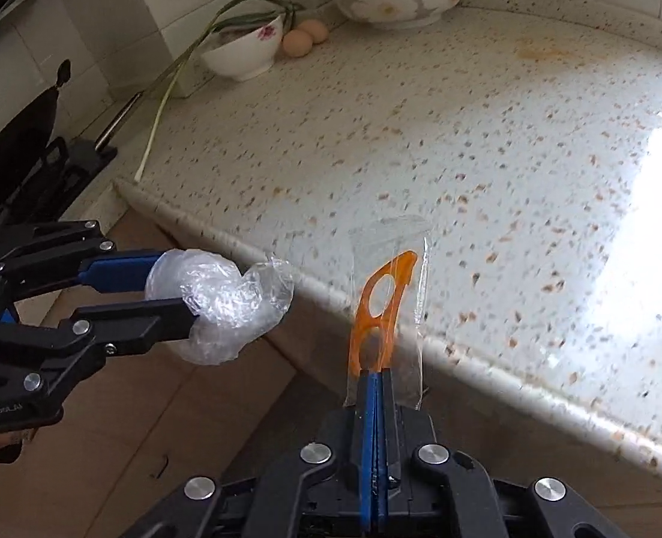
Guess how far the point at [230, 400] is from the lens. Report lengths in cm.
roughly 79.4 centimeters
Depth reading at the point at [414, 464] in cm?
roughly 7.3 centimeters
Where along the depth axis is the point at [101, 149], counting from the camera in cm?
roughly 49.0 centimeters
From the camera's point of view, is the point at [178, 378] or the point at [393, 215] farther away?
the point at [178, 378]
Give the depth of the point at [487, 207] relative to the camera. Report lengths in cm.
roughly 21.1 centimeters
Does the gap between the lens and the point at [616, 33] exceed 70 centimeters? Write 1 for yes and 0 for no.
0
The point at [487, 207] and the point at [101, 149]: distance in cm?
roughly 56.8 centimeters
